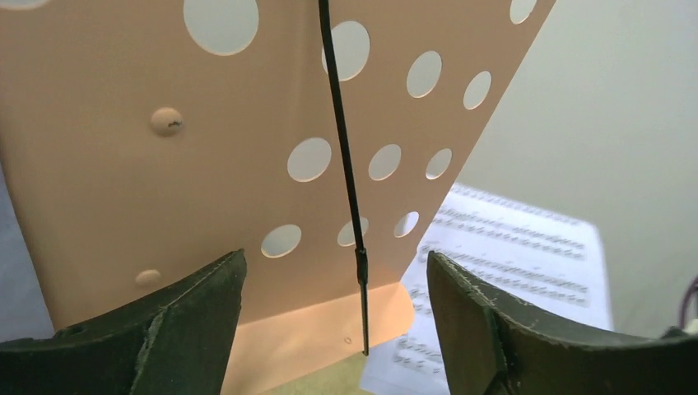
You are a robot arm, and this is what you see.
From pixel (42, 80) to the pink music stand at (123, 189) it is 3.4 centimeters.
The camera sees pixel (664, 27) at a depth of 48.0 centimeters.
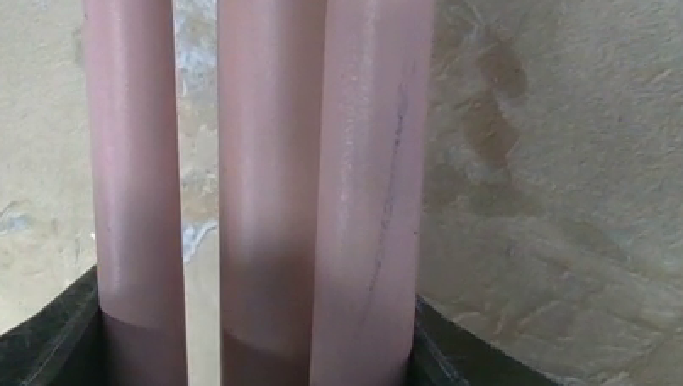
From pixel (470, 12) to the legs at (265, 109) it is 7.1 centimeters.
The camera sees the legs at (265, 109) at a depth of 9.7 centimeters.
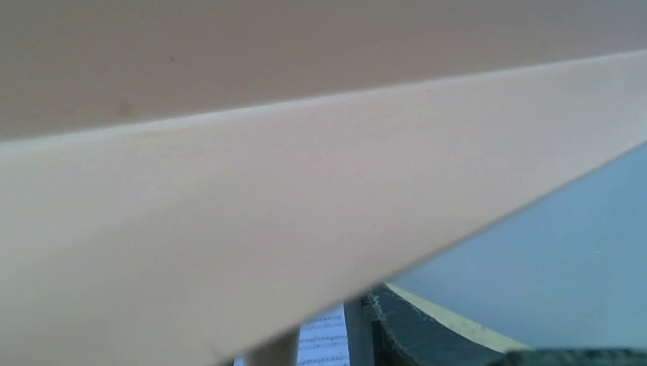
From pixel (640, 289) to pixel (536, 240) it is 13.7 centimeters.
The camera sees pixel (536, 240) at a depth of 62.9 centimeters.
